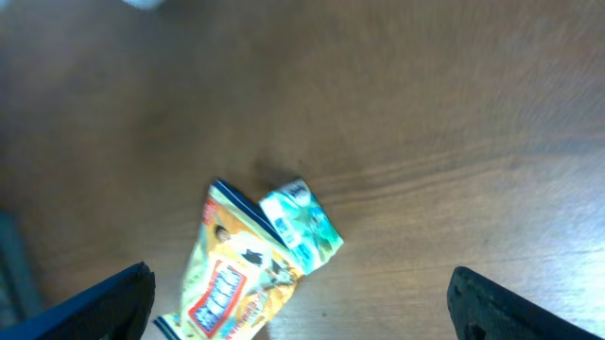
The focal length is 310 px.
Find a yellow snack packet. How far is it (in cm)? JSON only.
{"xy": [244, 270], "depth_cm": 31.8}
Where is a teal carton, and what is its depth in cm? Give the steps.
Pixel: (290, 207)
Opposite edges: (279, 189), (326, 262)
Size in the image = sqrt((326 - 279)^2 + (262 - 189)^2) = 87 px
True size ≈ 8.2 cm
Distance = focal length * true size / size in the image = 310 * 8.2 / 87 = 29.2 cm
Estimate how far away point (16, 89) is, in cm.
49.2
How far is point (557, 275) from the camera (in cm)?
23.3
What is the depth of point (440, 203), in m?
0.259
